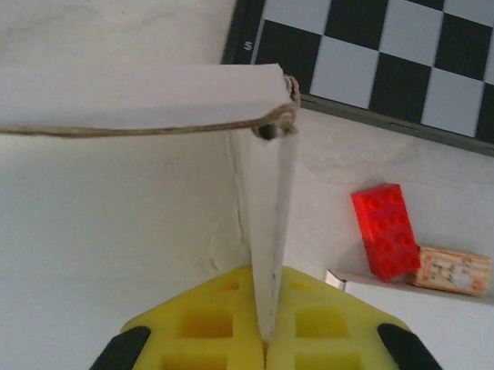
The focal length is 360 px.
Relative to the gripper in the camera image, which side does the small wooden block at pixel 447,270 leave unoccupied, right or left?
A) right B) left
B

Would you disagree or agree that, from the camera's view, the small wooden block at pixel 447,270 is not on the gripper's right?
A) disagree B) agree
A

